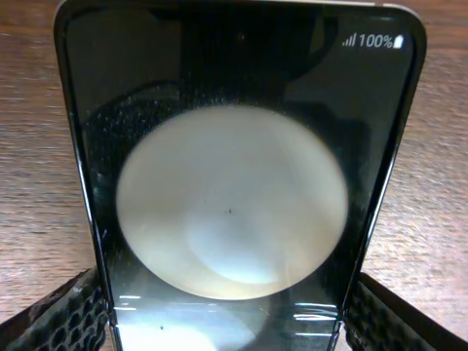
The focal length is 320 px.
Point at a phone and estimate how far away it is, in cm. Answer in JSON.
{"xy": [211, 79], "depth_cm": 6.5}
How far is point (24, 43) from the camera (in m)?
0.083
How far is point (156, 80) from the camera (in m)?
0.065
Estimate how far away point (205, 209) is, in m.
0.074
